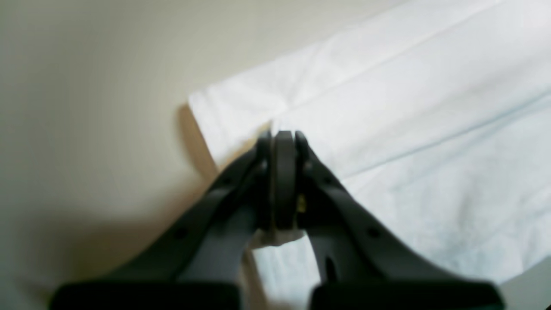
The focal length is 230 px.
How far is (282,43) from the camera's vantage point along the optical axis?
0.488ft

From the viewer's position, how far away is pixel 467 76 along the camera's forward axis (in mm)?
140

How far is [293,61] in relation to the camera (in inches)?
5.77

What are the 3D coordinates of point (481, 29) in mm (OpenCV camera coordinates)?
(119, -75, 136)

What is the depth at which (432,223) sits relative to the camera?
150 mm

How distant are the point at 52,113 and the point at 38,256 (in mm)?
119

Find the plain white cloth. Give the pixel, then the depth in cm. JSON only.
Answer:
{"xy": [431, 108], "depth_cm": 14.4}

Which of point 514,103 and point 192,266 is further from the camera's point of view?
point 514,103

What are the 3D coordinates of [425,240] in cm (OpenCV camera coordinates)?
(9.5, 5.4, 15.2)

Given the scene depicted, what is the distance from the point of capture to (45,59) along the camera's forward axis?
165mm

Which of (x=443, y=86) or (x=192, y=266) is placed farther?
(x=443, y=86)

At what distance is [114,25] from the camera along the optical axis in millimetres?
158

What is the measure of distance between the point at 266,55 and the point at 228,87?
32mm

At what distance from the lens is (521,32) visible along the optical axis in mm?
133

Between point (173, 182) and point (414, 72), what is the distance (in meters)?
0.176

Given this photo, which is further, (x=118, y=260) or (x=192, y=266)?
(x=118, y=260)

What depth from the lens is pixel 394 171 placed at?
14.9 centimetres

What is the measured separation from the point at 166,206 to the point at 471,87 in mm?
216
